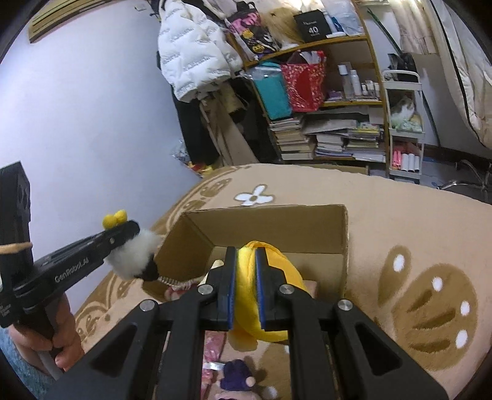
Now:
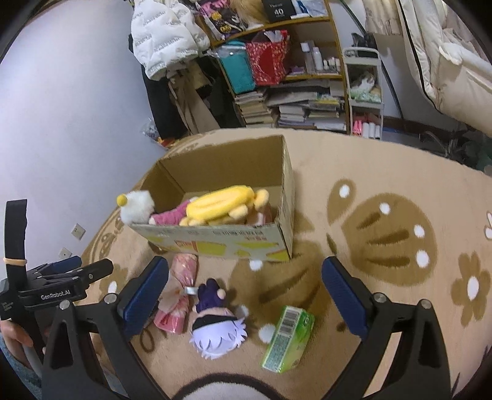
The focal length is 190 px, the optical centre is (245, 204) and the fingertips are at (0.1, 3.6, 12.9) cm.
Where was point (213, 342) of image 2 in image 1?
out of view
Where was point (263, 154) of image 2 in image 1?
[319, 223]
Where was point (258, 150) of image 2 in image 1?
[313, 218]
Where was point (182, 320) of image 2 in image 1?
[203, 390]
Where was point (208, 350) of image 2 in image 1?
out of view
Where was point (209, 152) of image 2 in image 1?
[250, 213]
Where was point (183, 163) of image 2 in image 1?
[215, 219]
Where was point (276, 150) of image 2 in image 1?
[335, 221]
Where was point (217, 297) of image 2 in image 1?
[245, 384]
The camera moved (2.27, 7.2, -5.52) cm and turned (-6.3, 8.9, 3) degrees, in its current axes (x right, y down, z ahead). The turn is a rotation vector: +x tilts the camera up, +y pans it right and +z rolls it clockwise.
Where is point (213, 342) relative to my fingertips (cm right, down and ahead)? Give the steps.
In image 1: out of view, so can't triangulate
Estimated depth ≈ 17.6 cm
Right of the camera ≈ -3.7 cm
Down from the camera ≈ 16.1 cm
From the fingertips = (right, down, depth) − fingertips = (-3.7, 16.1, 17.6) − (0.1, 3.6, 12.9) = (-3.8, 12.5, 4.7) cm
Would closing now pinch that exact spot? no
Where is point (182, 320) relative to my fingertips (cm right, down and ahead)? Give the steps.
In image 1: (203, 390)
Lens distortion: too large to triangulate
Estimated depth ≈ 23.3 cm
Right of the camera ≈ -9.4 cm
Down from the camera ≈ 17.3 cm
From the fingertips = (right, down, depth) − fingertips = (-9.4, 17.3, 23.3) − (0.1, 3.6, 12.9) = (-9.5, 13.7, 10.4) cm
Would closing now pinch that exact spot? no
